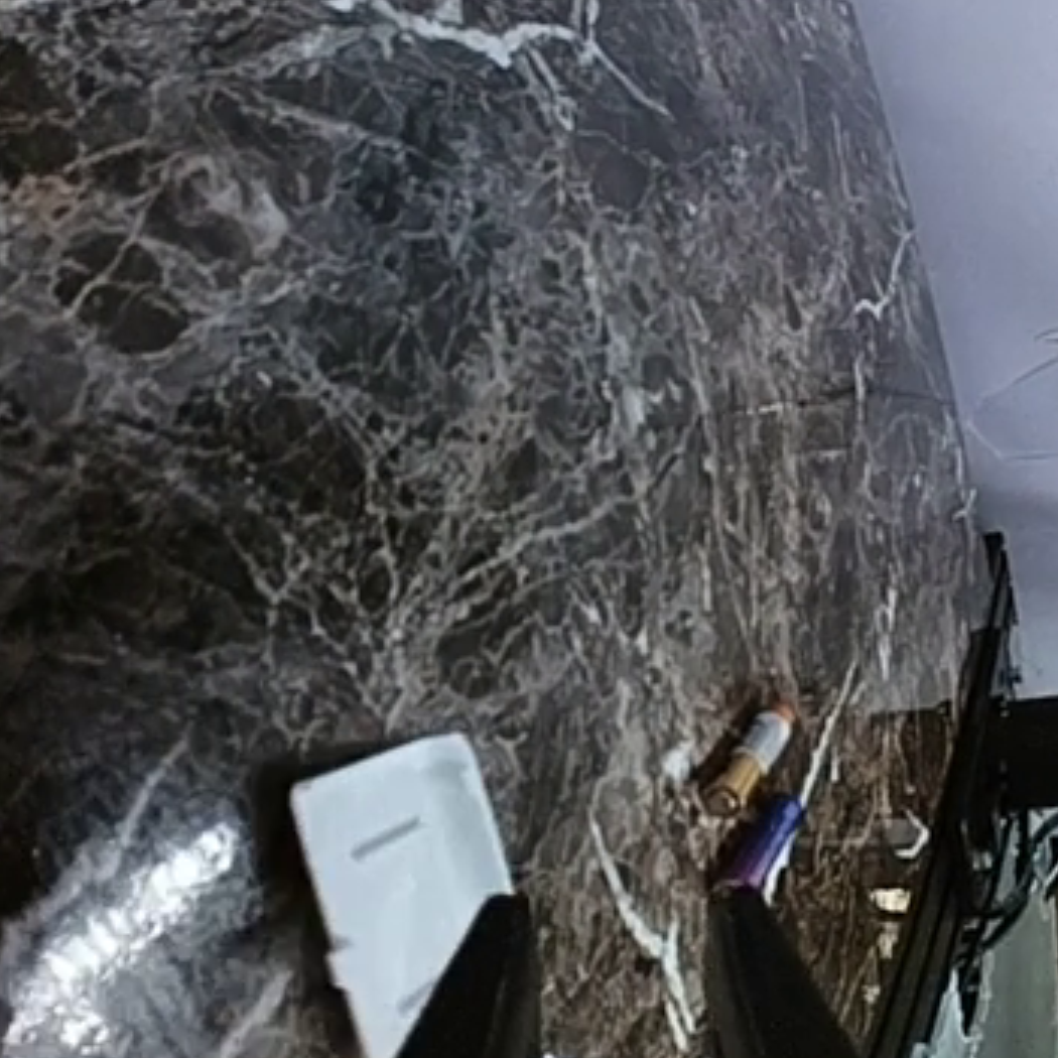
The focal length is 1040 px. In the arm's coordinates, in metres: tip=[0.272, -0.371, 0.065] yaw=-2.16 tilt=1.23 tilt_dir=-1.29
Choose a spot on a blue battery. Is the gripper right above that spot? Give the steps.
Blue battery: pixel (763, 844)
Spot straight below the gripper: (257, 889)
Gap right in the picture ≈ 0.153 m
Gap up in the picture ≈ -0.001 m
Picture right, in the arm's axes = (cos(yaw), sin(yaw)) = (cos(-2.16), sin(-2.16)) = (-0.556, -0.831)
Picture up, in the arm's axes = (-sin(yaw), cos(yaw)) = (0.831, -0.556)
Move = gap right × picture right + gap up × picture up = 0.153 × (-0.556, -0.831) + (-0.001) × (0.831, -0.556) = (-0.086, -0.127) m
Target = tip + move = (0.272, -0.371) + (-0.086, -0.127) = (0.186, -0.498) m
Distance to move = √((-0.086)² + (-0.127)²) = 0.153 m
Lined up (within 0.02 m)? 0.153 ≥ 0.02, so no
